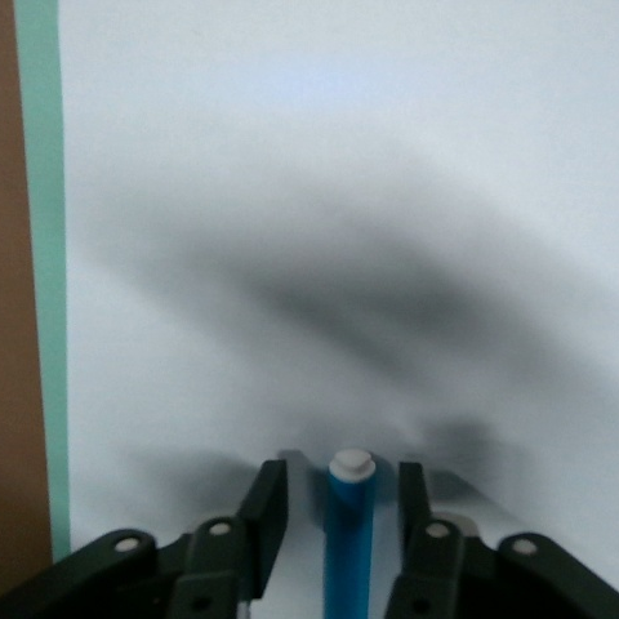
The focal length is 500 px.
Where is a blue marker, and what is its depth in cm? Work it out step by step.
Location: (351, 497)
Endpoints: (327, 533), (372, 535)
Span in the image = sqrt((372 - 327)**2 + (535 - 533)**2) = 45 px
True span ~ 1.5 cm
Distance = focal length * true span / span in the image = 500 * 1.5 / 45 = 16.7 cm
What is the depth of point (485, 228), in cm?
15.3
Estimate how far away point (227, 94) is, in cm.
15.0
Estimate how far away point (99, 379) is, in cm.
16.8
